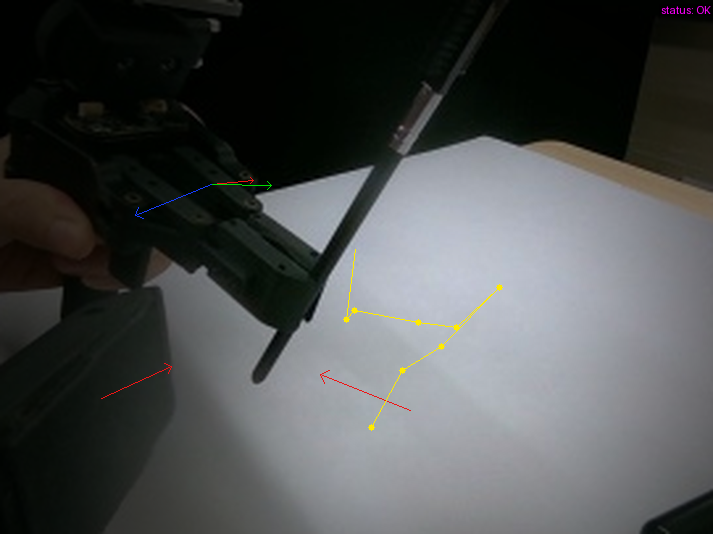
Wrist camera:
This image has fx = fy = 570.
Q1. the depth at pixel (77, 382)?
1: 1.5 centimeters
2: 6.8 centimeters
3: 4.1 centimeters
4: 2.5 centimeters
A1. 2

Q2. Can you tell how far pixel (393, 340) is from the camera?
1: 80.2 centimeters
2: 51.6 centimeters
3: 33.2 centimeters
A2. 3

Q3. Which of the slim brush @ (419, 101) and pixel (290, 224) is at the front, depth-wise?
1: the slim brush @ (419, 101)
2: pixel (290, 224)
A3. 1

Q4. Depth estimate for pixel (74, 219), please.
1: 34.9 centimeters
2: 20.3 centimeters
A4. 2

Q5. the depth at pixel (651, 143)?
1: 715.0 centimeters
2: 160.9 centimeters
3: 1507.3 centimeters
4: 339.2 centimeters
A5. 2

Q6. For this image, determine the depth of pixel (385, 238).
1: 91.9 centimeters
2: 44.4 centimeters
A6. 2

